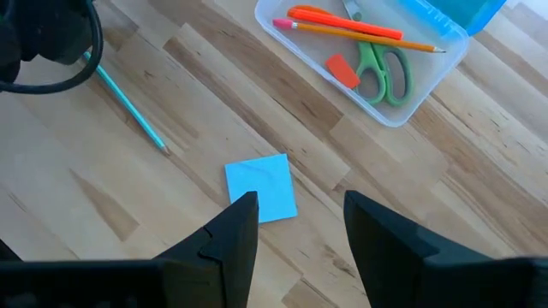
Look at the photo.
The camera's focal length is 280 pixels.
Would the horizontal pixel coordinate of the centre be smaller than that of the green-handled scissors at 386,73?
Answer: yes
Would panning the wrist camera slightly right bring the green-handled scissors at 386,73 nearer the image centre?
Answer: yes
